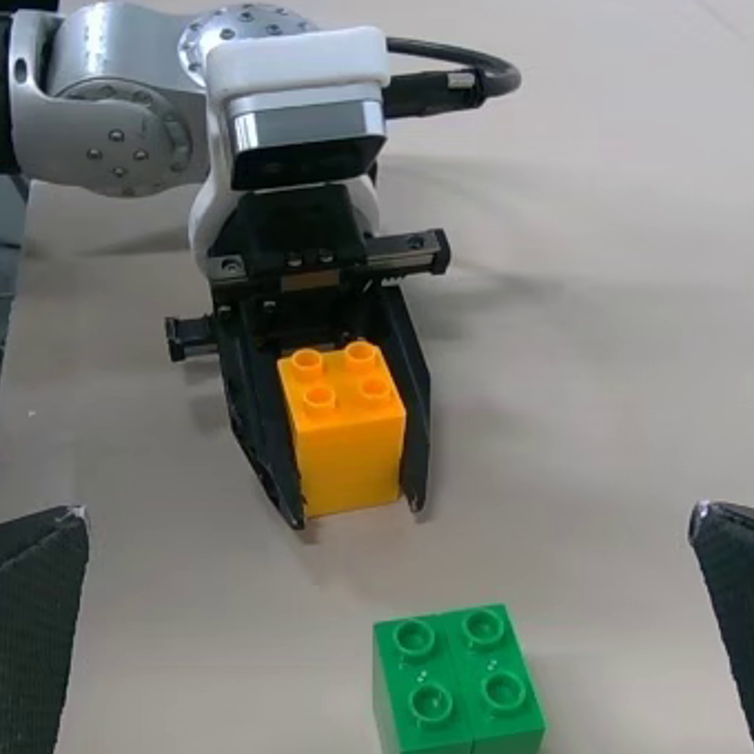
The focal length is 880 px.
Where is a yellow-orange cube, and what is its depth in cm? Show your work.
Position in the image: (342, 398)
Edge pixels: (335, 352), (363, 507)
Apparent span = sqrt((363 - 335)^2 + (507 - 352)^2) = 158 px
True span: about 4.6 cm
Depth = focal length * true span / apparent span = 880 * 4.6 / 158 = 25.6 cm
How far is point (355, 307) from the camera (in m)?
0.277
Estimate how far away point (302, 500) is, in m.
0.247
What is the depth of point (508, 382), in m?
0.293
